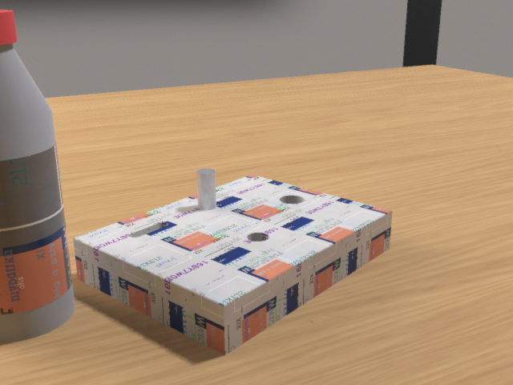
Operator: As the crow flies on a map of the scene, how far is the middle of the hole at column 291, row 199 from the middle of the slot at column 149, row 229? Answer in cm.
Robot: 9.7
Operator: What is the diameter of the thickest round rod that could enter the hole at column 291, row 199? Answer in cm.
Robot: 1.6
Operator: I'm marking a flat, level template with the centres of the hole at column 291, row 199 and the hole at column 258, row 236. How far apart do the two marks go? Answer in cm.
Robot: 6.4
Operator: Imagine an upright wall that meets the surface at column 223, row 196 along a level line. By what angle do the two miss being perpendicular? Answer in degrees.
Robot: 0
